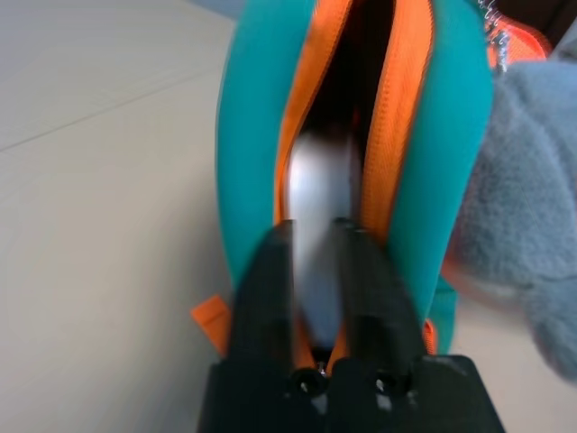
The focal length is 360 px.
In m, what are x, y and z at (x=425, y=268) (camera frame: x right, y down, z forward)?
(0.041, 0.015, 0.108)

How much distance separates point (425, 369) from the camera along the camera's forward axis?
0.214 ft

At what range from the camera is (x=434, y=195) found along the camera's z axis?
0.330 feet

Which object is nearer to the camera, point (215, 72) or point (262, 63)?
point (262, 63)

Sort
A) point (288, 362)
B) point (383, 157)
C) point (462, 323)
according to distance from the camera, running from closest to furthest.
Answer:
point (288, 362), point (383, 157), point (462, 323)

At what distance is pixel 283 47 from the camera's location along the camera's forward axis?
0.391 ft

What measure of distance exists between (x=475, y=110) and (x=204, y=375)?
0.225m

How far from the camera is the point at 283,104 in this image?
0.126m

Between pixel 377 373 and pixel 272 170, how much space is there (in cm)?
8.3

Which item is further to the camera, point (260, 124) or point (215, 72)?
point (215, 72)

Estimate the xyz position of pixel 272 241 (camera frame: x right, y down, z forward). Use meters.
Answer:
(-0.005, 0.007, 0.112)

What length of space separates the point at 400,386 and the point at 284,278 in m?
0.042

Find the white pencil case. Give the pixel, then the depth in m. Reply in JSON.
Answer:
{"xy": [317, 186], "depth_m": 0.130}

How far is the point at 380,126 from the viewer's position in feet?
0.331

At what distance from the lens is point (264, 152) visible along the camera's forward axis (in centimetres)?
12.9

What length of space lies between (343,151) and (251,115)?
0.037 m

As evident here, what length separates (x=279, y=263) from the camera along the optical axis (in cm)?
10.2

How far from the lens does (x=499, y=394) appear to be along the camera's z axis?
0.276 meters
